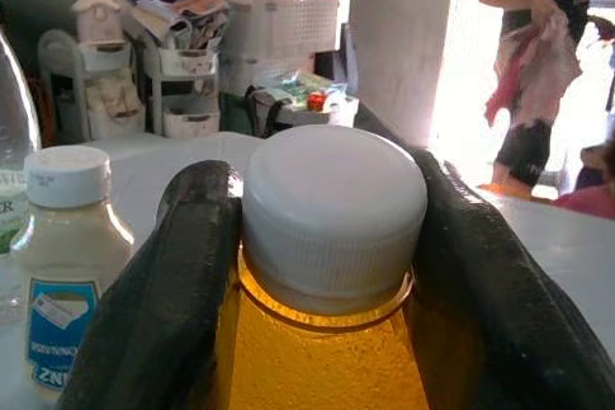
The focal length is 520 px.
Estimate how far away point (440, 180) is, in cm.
8.1
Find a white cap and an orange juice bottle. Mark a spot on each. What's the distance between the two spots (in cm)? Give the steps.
White cap: pixel (334, 197), depth ≈ 7.0 cm
Orange juice bottle: pixel (325, 380), depth ≈ 7.9 cm
Difference across the image ≈ 2.9 cm
Depth difference = 7.9 − 7.0 = 0.9 cm
Distance = √(difference across the image² + depth difference²) = √(2.9² + 0.9²) = 3.0 cm
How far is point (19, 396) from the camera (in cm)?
28.3
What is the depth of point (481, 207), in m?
0.07
